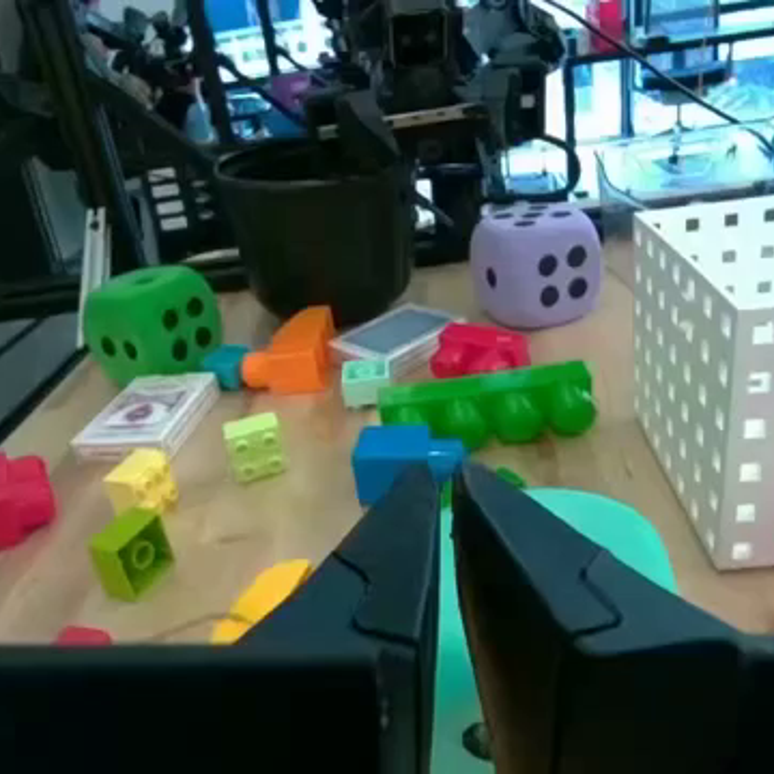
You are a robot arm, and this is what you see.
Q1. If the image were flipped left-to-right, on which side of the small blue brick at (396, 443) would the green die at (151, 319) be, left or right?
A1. right

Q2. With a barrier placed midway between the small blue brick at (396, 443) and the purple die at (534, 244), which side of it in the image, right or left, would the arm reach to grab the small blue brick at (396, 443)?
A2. left

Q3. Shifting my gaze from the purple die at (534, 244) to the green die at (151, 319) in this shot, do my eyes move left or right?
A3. left

